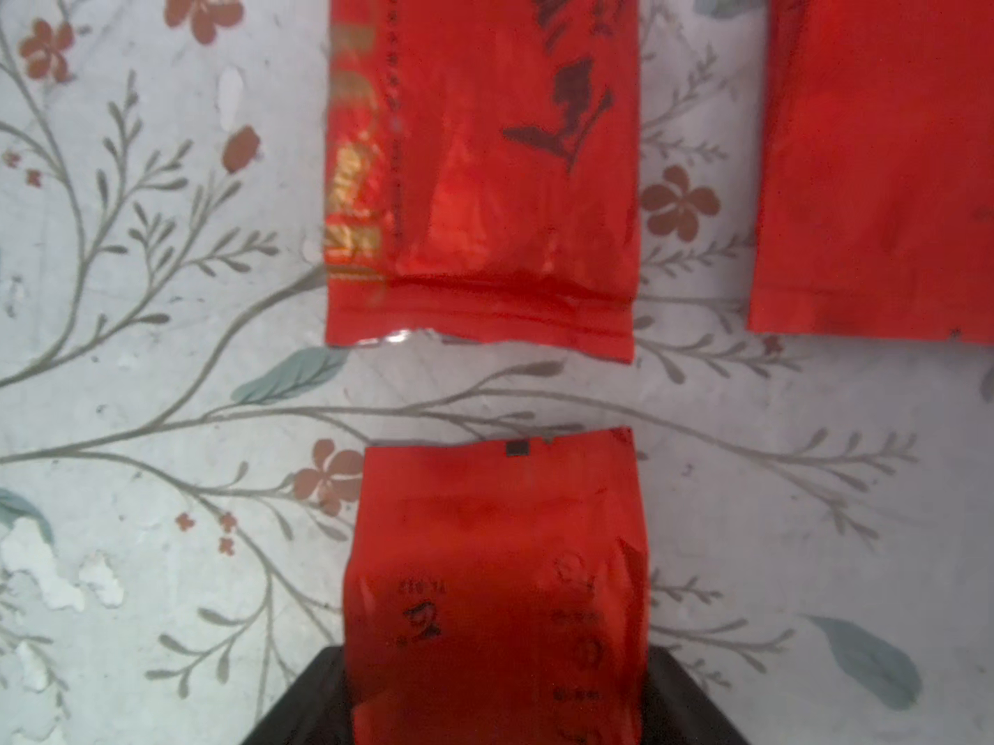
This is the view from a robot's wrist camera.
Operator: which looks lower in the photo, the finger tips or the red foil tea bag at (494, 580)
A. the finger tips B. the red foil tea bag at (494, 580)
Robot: A.
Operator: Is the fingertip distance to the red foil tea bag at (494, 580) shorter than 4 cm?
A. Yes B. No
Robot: A.
